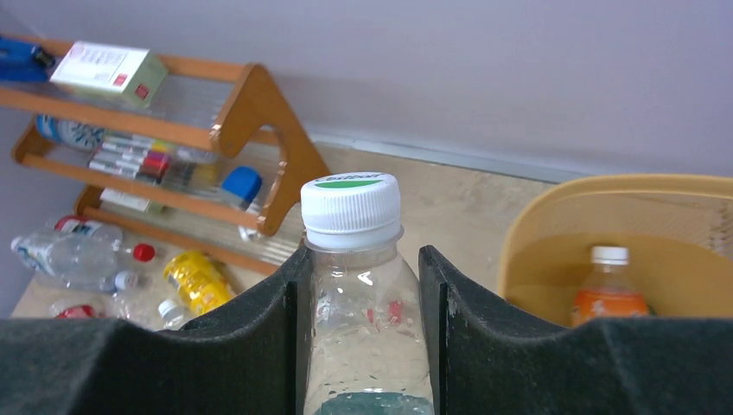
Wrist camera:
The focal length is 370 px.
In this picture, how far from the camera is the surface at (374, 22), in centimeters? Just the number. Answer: 43.1
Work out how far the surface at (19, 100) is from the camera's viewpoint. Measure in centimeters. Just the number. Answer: 45.4
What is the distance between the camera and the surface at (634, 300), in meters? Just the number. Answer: 0.347
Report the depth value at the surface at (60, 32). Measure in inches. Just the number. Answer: 24.8
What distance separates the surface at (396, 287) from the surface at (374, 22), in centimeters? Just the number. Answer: 39.1
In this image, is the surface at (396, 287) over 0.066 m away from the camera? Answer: Yes
